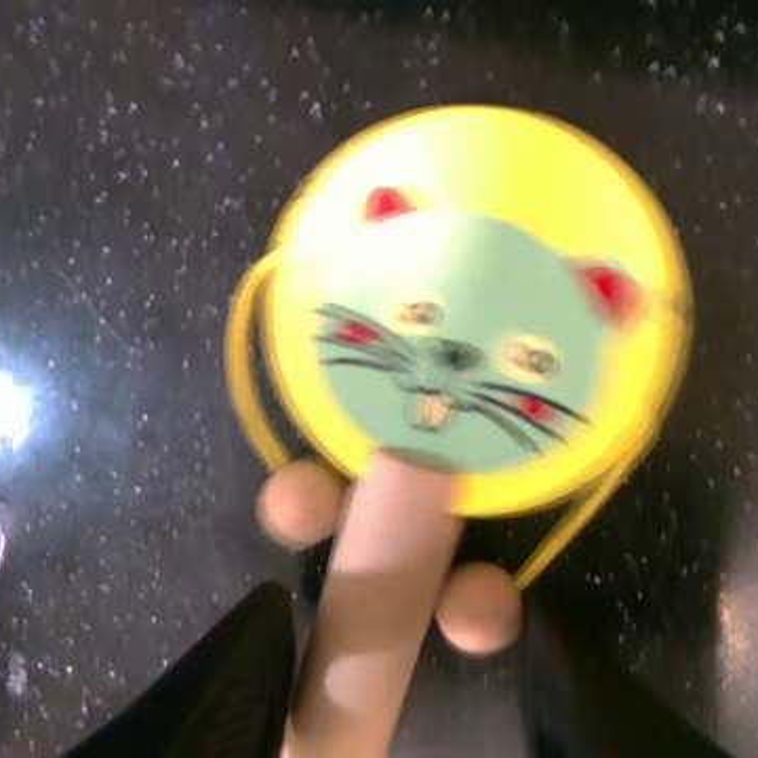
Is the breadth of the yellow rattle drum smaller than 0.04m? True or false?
false
